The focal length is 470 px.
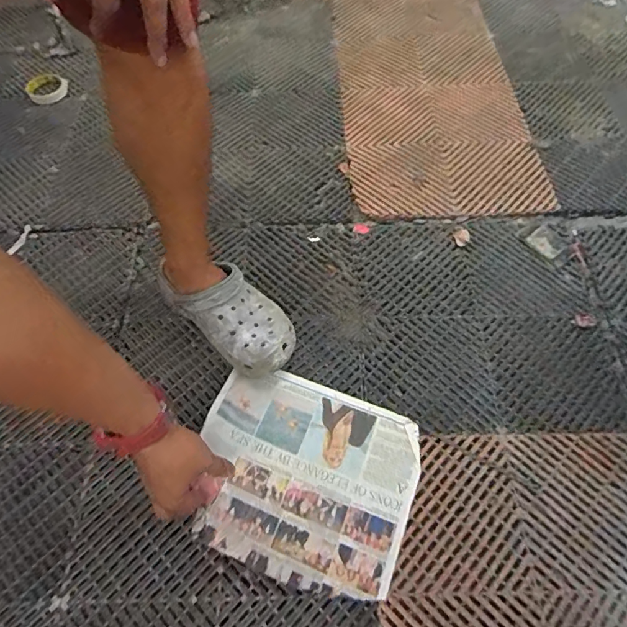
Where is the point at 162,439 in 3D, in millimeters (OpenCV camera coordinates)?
(-158, 131, 487)

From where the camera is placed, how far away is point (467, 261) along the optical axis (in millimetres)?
845

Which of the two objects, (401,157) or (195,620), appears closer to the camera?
(195,620)

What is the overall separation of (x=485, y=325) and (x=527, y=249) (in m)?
0.19

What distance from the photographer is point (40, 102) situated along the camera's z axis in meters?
1.09

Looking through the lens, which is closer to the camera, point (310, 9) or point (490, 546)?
point (490, 546)

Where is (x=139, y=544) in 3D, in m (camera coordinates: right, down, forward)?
(-0.230, 0.307, 0.621)

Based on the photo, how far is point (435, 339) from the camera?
0.76m

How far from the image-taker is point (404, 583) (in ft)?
1.96

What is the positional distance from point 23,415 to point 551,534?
771 millimetres

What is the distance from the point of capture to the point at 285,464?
26.07 inches

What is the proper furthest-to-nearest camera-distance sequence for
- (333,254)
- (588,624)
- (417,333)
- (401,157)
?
(401,157), (333,254), (417,333), (588,624)

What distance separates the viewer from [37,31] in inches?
47.67

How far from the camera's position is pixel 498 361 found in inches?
29.35

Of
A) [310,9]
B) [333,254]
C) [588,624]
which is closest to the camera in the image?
[588,624]

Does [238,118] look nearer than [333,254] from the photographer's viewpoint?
No

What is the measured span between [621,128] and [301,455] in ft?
3.19

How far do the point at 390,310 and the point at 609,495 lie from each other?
0.41 m

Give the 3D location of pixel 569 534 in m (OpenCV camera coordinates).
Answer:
(0.339, 0.293, 0.620)

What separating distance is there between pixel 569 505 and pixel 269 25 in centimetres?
131.5

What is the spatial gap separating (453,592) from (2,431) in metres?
0.67

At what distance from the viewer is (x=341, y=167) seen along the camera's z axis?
97.2 cm

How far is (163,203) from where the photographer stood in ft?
2.00
